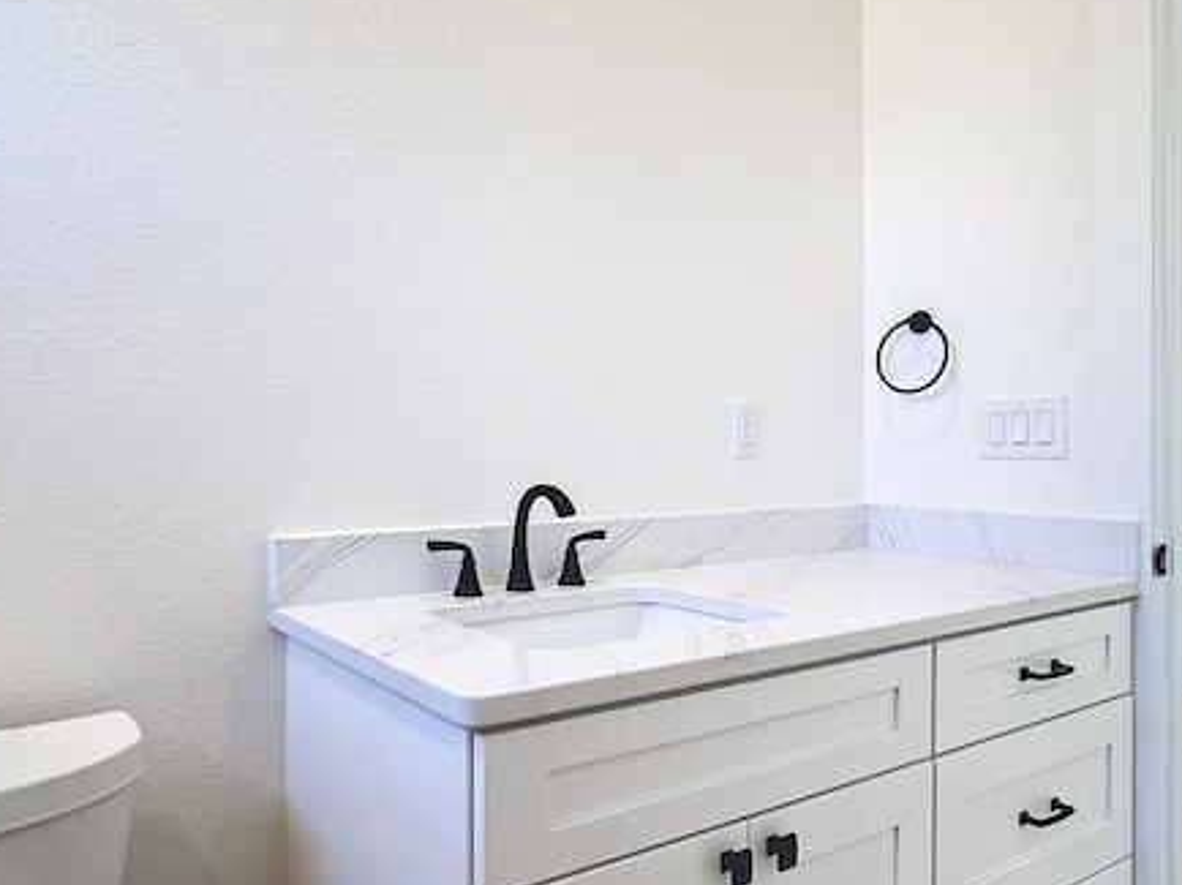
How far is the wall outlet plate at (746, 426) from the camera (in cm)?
179.1
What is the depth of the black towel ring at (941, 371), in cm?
186.1
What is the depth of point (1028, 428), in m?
1.68
